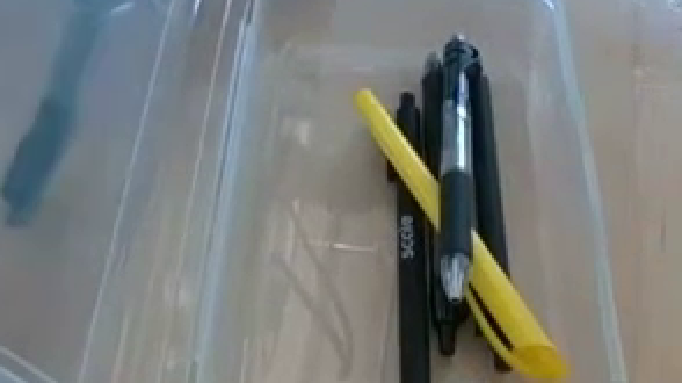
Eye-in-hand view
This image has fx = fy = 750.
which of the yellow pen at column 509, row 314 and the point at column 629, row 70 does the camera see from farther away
the point at column 629, row 70
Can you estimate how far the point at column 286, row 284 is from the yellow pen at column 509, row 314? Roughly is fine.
about 8cm
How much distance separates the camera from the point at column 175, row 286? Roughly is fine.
about 27cm
